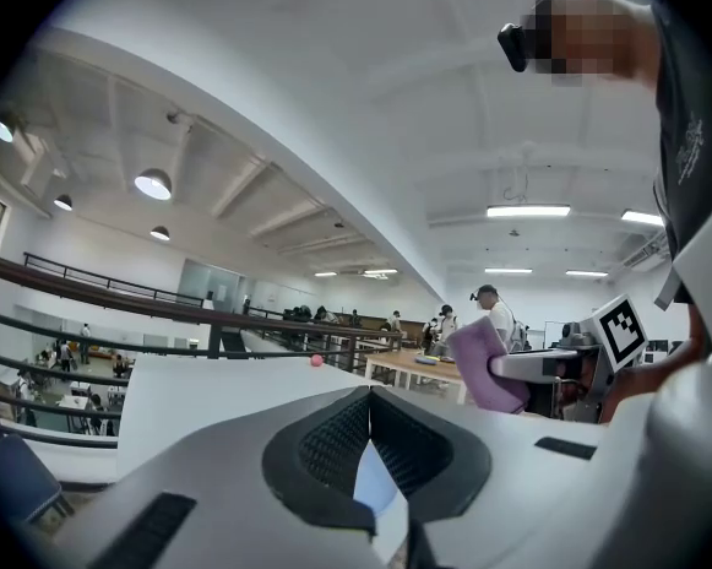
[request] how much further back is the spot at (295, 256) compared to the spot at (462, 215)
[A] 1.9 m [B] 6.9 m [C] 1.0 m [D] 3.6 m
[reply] [D]
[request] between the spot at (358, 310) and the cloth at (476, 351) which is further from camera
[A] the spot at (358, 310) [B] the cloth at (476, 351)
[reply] [A]
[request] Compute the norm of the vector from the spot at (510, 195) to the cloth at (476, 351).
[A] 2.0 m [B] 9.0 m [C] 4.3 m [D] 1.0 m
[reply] [C]
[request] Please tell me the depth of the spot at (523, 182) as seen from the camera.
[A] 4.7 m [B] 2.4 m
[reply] [B]
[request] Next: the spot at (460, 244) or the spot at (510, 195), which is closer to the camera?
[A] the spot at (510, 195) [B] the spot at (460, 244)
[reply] [A]
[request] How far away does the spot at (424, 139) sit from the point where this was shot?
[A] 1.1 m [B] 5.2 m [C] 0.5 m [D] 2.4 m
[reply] [D]
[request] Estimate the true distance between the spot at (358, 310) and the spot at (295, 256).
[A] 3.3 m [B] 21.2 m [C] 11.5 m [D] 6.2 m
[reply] [A]
